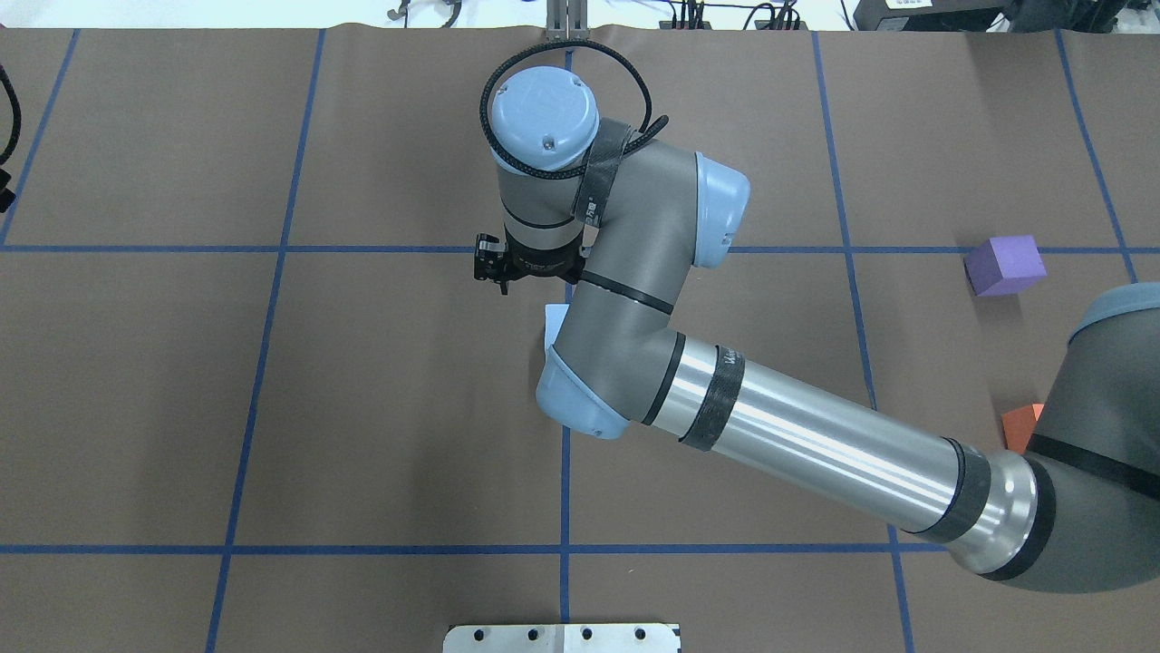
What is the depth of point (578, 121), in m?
0.43
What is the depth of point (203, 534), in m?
0.76
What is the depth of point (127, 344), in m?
0.84
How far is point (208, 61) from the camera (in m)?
1.02
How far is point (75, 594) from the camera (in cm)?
73.3
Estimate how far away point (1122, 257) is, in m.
0.90
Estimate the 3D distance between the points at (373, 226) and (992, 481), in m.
0.79
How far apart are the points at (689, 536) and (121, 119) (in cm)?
103.2
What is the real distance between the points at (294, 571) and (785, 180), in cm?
83.7
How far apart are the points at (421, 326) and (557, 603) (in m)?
0.39
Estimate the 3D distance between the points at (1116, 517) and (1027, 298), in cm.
54.2
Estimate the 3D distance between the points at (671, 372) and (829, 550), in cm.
45.6
